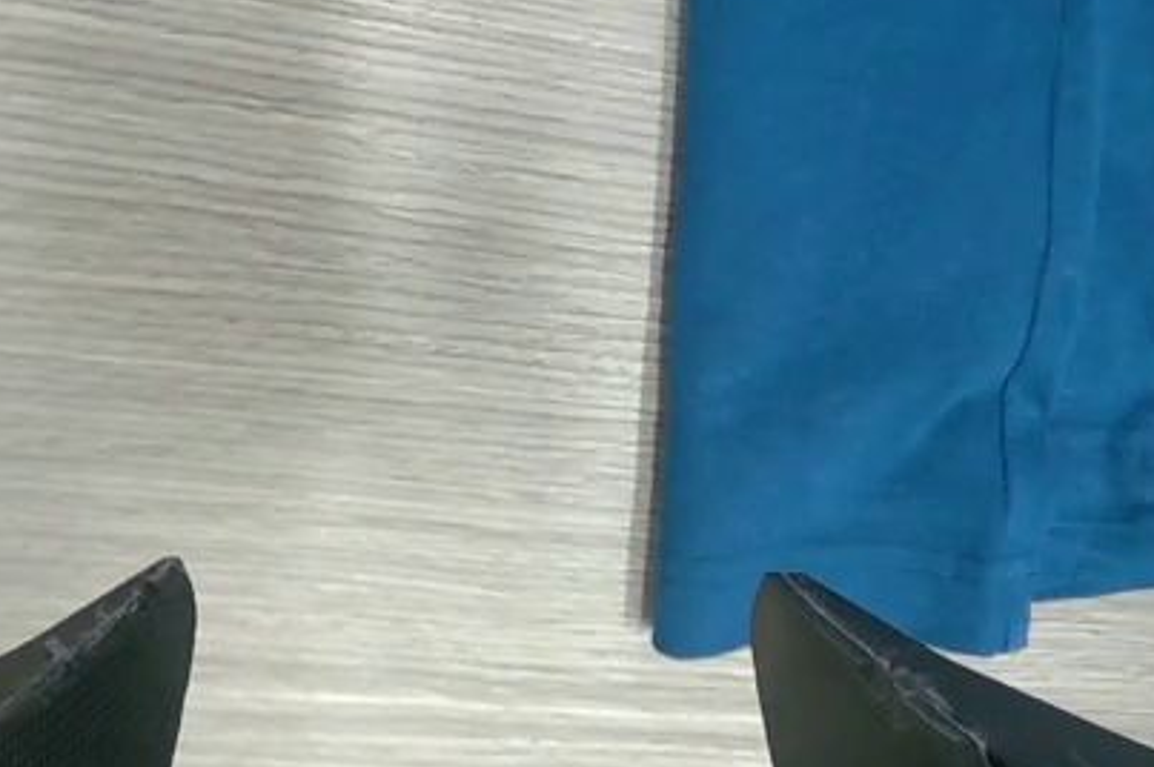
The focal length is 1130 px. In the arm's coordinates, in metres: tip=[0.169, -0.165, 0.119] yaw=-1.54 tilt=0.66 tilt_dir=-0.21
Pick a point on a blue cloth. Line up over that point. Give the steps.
Blue cloth: at (1035, 30)
Spot straight below the gripper: (395, 434)
Error right in the image: about 0.141 m
Error up in the image: about 0.089 m
Image right, in the arm's axes = (cos(yaw), sin(yaw)) = (cos(-1.54), sin(-1.54)) = (0.031, -1.000)
Image up, in the arm's axes = (-sin(yaw), cos(yaw)) = (1.000, 0.031)
Move = error right * image right + error up * image up = 0.141 * (0.031, -1.000) + 0.089 * (1.000, 0.031) = (0.093, -0.138) m
Goal = tip + move = (0.169, -0.165) + (0.093, -0.138) = (0.262, -0.303) m
Length of the move = sqrt(0.093^2 + (-0.138)^2) = 0.166 m
Already lined up (within 0.02 m)? 0.166 >= 0.02, so no
